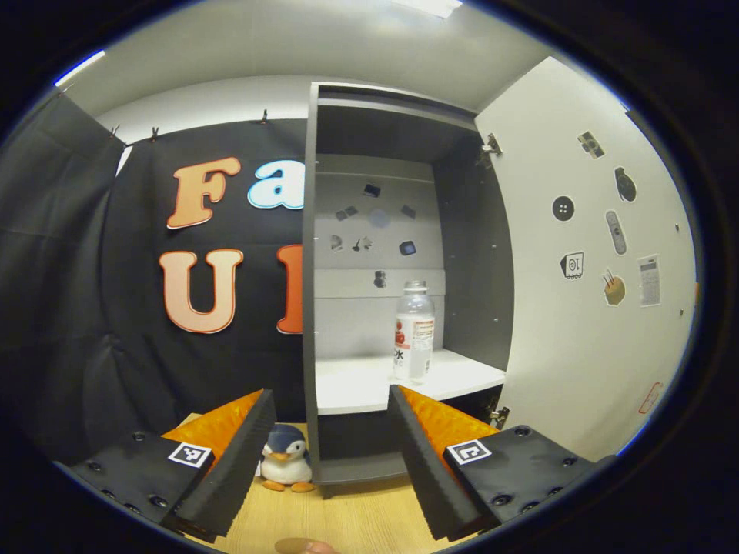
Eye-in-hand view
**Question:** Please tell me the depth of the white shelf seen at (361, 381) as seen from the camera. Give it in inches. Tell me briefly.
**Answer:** Maybe 16.1 inches.

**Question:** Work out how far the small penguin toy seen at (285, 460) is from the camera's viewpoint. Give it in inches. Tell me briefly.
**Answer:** Close to 12.4 inches.

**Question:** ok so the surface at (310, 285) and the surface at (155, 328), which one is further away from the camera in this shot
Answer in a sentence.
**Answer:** The more distant is the surface at (155, 328).

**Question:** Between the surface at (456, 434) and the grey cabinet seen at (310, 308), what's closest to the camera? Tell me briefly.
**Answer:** The surface at (456, 434), by the look of it.

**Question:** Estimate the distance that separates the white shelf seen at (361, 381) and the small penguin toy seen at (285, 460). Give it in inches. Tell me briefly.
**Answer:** Roughly 9.3 inches.

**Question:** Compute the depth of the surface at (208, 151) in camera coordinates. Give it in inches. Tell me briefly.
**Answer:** Roughly 27.4 inches from the viewpoint.

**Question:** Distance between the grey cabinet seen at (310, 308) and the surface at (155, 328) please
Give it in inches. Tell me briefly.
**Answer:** Straight line: 29.0 inches.

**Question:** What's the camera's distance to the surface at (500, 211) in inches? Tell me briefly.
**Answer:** 16.7 inches, roughly.

